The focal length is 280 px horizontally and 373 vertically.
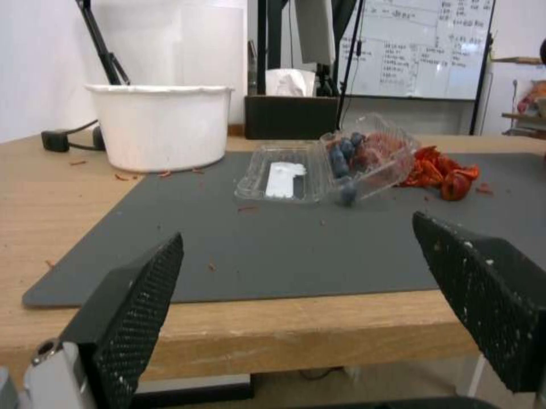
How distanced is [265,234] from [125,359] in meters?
0.18

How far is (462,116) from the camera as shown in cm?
283.3

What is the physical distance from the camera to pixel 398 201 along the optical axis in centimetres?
33.6

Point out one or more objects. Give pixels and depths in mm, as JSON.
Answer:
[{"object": "white bowl", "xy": [162, 128], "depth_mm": 383}]

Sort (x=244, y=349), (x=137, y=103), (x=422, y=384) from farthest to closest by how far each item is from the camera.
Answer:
(x=422, y=384), (x=137, y=103), (x=244, y=349)

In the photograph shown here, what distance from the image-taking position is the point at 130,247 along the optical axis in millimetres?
227

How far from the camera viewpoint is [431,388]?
108.9 cm

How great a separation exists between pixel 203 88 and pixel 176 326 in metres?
0.29

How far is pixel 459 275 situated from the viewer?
8.9 cm

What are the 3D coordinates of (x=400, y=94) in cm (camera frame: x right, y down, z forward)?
(117.6, -78.2, 253.9)

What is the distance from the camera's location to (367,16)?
2.34m

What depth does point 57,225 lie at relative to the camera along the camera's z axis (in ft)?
0.86

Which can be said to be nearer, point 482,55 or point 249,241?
point 249,241

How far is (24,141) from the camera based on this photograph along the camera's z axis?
57.5 centimetres

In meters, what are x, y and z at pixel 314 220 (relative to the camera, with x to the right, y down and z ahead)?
(0.042, 0.010, 0.281)

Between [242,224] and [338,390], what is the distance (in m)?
0.99

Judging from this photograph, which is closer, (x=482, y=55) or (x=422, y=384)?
(x=422, y=384)

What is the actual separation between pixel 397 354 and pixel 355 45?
258.1 cm
